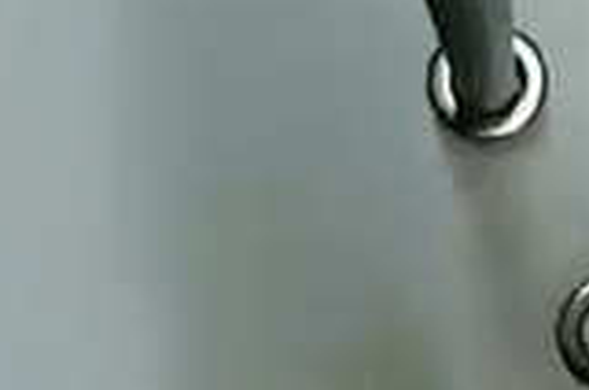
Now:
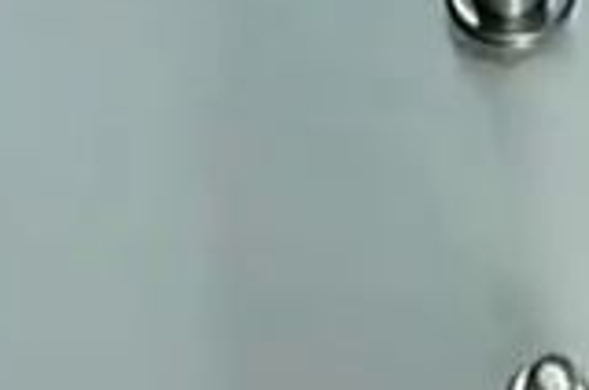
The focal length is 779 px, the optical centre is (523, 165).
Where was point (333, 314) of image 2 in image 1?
[214, 9]
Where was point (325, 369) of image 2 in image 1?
[199, 83]
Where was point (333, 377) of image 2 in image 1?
[208, 92]
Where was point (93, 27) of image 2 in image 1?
out of view
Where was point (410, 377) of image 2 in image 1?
[311, 87]
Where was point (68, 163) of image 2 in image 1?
out of view
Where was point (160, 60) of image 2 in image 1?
out of view
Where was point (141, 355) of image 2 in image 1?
out of view
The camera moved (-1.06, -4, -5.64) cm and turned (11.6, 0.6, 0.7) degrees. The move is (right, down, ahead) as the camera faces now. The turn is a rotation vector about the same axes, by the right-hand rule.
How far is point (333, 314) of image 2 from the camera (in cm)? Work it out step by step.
Match in image 1: (214, 9)
Lens distortion: too large to triangulate
Depth ≈ 19.7 cm
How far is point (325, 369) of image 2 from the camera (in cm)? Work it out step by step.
Match in image 1: (199, 83)
Lens distortion: too large to triangulate
Depth ≈ 19.2 cm
